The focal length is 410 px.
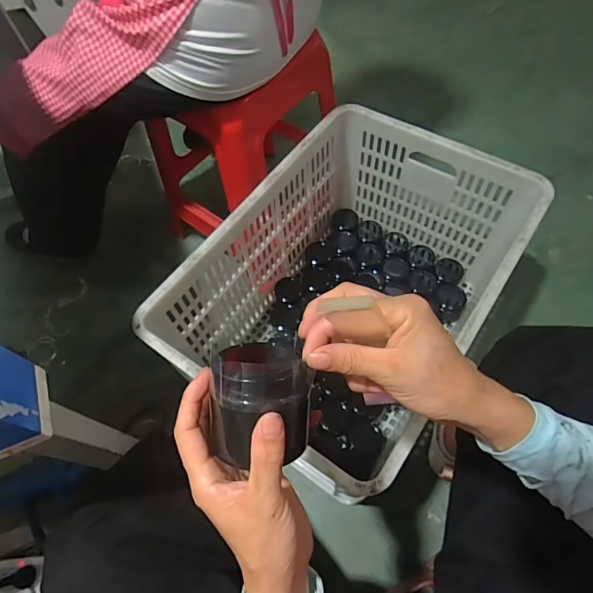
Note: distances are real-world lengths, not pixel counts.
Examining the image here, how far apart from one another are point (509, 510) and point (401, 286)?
567 mm

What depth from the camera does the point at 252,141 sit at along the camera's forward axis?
707 millimetres

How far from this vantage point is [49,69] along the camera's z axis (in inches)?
25.27

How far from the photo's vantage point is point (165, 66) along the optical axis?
0.572 meters

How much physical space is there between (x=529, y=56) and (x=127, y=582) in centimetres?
170.1

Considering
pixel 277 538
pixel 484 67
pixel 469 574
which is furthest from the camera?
pixel 484 67

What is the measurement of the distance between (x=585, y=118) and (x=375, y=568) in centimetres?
128.8

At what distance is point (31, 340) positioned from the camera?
3.098ft

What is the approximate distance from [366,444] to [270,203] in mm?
482

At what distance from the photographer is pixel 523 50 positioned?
4.470 feet

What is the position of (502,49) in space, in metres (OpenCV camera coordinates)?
(0.689, -0.823, 1.359)

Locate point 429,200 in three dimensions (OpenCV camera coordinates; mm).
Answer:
(281, -202, 857)

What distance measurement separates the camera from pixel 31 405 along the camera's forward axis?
1.200 feet

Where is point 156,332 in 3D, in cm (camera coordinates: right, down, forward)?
(-22.4, 5.7, 65.1)

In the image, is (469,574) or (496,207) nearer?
(469,574)

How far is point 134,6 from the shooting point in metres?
0.534

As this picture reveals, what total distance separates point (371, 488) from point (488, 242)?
593 millimetres

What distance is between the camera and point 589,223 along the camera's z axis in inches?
41.63

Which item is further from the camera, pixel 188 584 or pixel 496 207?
pixel 496 207

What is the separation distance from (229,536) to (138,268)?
35.25 inches

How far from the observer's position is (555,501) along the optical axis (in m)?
0.270

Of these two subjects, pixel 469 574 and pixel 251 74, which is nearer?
pixel 469 574

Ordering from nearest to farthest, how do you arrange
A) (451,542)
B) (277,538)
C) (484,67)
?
1. (277,538)
2. (451,542)
3. (484,67)
